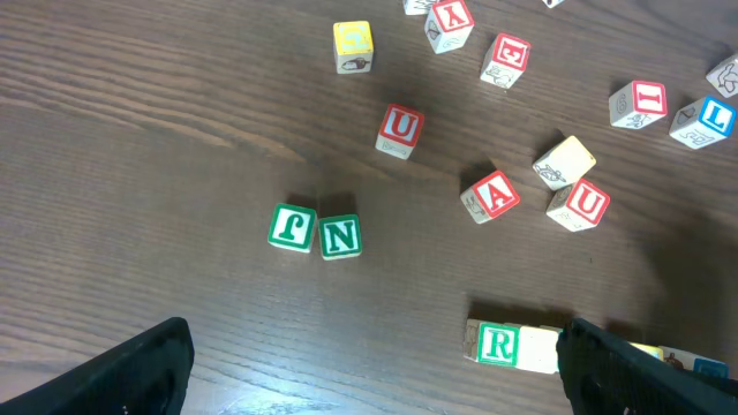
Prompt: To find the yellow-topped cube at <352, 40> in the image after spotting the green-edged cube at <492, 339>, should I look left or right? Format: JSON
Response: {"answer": "left"}

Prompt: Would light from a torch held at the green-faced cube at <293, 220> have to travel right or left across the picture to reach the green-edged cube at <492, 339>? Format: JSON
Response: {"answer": "right"}

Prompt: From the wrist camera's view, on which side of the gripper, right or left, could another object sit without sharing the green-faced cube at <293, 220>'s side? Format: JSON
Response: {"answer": "right"}

